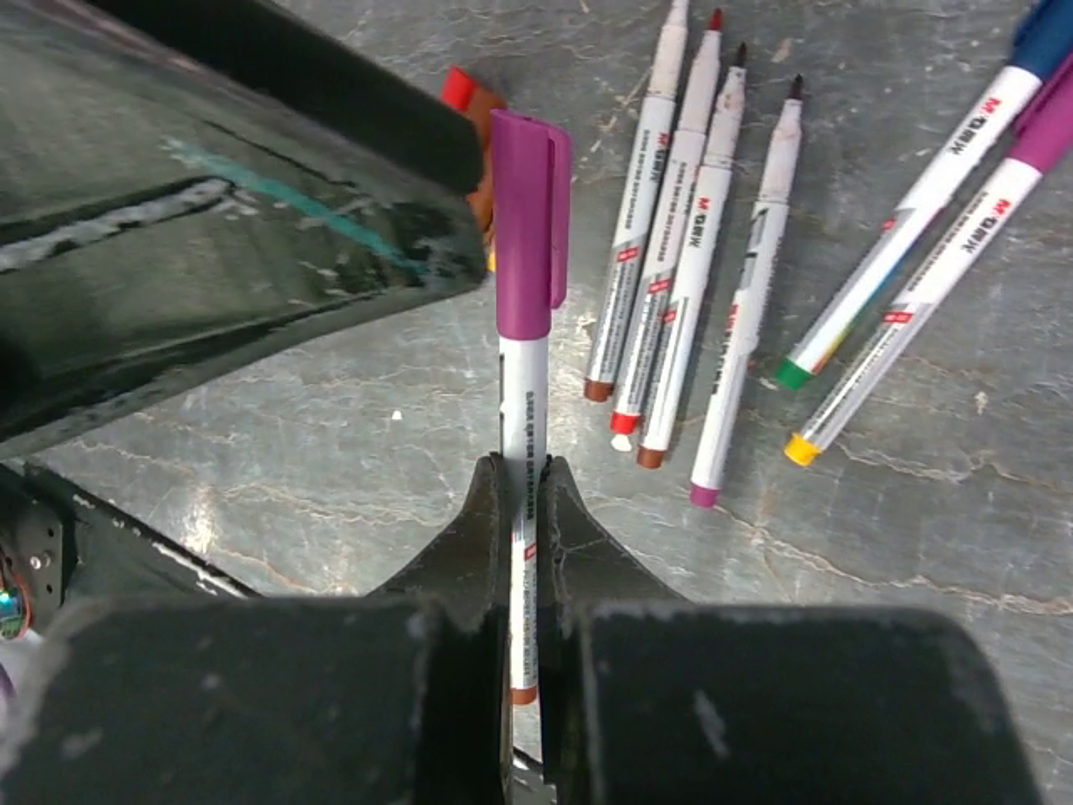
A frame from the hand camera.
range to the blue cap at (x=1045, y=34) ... 16cm
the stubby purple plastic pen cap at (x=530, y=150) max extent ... 4cm
